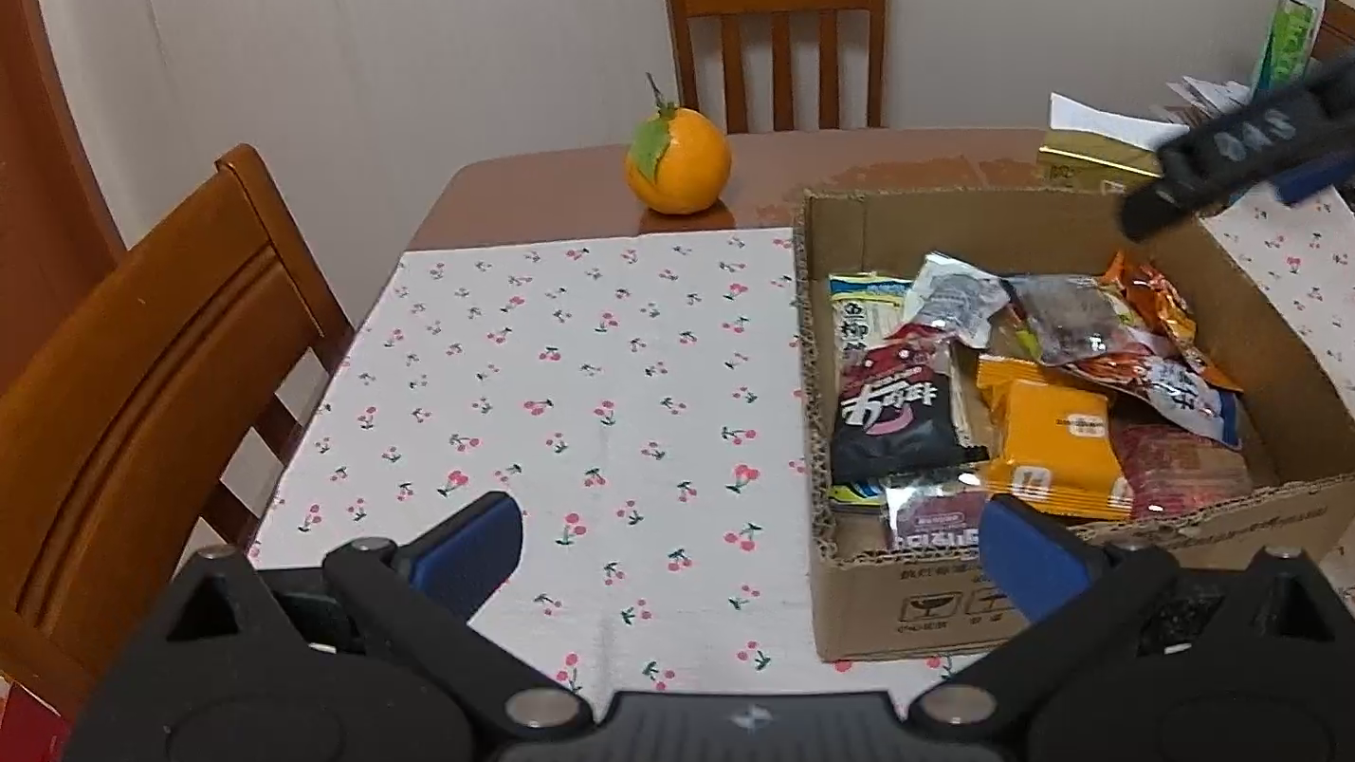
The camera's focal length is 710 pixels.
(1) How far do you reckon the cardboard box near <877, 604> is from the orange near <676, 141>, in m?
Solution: 0.369 meters
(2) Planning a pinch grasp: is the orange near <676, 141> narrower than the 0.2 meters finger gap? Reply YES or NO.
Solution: YES
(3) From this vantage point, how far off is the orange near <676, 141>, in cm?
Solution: 49.6 centimeters
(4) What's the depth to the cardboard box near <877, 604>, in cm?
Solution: 22.2 centimeters
